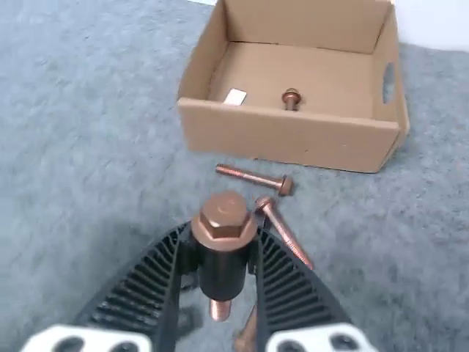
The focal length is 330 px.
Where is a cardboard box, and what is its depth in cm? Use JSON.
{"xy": [331, 49], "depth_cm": 41.3}
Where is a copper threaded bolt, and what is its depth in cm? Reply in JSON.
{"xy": [218, 309], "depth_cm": 14.5}
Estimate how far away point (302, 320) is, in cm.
8.4
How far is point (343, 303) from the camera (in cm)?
25.5
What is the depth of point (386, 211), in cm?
29.4
